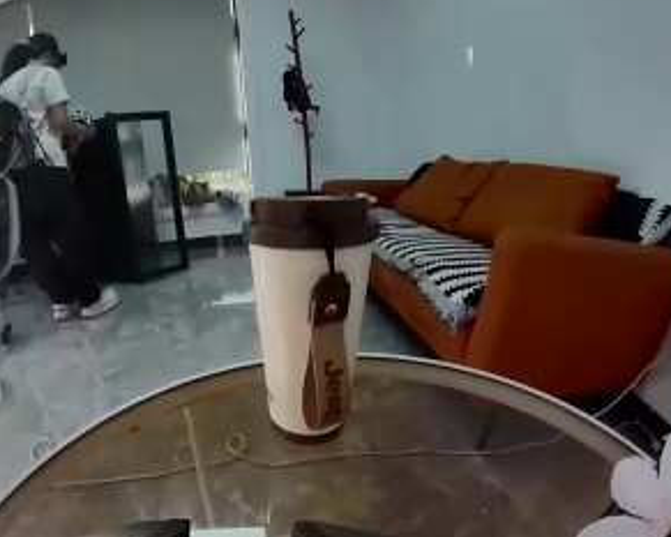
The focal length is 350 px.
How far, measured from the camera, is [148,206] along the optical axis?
1996 mm

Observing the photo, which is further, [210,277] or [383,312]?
[210,277]

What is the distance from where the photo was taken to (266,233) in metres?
0.203

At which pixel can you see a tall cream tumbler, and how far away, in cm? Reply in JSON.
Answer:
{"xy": [307, 312], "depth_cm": 20.8}

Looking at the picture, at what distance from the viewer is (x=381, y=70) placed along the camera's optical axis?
2703 millimetres

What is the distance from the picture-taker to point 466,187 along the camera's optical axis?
4.927 ft

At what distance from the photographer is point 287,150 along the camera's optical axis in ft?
9.442

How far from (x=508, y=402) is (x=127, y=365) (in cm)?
125.8

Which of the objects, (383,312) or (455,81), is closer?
(383,312)

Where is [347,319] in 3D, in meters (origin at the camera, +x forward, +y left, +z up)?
(0.216, -0.008, -0.031)

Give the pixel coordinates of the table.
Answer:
[91, 485]

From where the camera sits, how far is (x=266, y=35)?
8.602 ft

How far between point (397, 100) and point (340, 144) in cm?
57.9

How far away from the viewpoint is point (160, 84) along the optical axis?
8.471ft

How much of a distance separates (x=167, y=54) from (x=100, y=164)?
136.2cm

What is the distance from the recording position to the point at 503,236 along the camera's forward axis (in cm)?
72.2

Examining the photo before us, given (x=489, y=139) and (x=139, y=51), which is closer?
(x=489, y=139)

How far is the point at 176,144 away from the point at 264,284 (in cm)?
301.1

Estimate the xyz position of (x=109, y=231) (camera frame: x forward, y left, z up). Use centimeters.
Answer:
(192.4, 139.2, 29.5)
